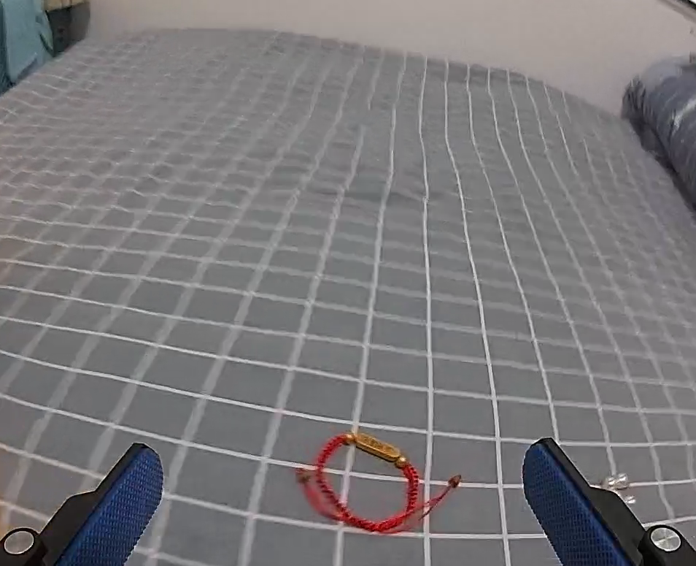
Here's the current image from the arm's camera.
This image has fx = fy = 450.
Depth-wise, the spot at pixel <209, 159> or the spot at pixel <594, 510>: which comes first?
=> the spot at pixel <594, 510>
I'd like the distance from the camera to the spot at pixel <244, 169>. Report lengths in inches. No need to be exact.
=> 21 inches
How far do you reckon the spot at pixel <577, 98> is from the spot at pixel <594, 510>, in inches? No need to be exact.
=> 45 inches
